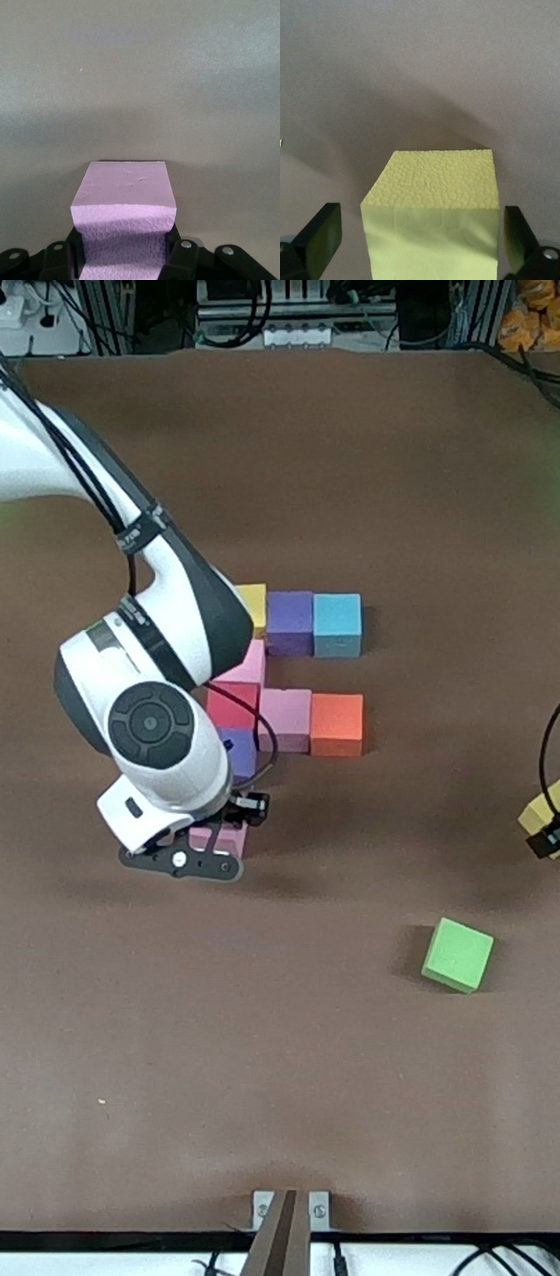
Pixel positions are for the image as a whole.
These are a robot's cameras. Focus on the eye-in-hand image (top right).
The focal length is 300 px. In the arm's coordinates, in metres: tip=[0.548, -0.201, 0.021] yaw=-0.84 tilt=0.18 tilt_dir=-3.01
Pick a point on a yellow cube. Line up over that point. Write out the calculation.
Yellow cube: at (433, 203)
Spot straight below the gripper: (422, 222)
Error right in the image ≈ 0.010 m
Error up in the image ≈ 0.030 m
Image right, in the arm's axes = (cos(yaw), sin(yaw)) = (cos(-0.84), sin(-0.84)) = (0.667, -0.745)
Image up, in the arm's axes = (-sin(yaw), cos(yaw)) = (0.745, 0.667)
Move = error right × image right + error up × image up = 0.010 × (0.667, -0.745) + 0.030 × (0.745, 0.667) = (0.029, 0.013) m
Goal = tip + move = (0.548, -0.201) + (0.029, 0.013) = (0.577, -0.188) m
Length of the move = √(0.029² + 0.013²) = 0.032 m
Already lined up (within 0.02 m)? 0.032 ≥ 0.02, so no
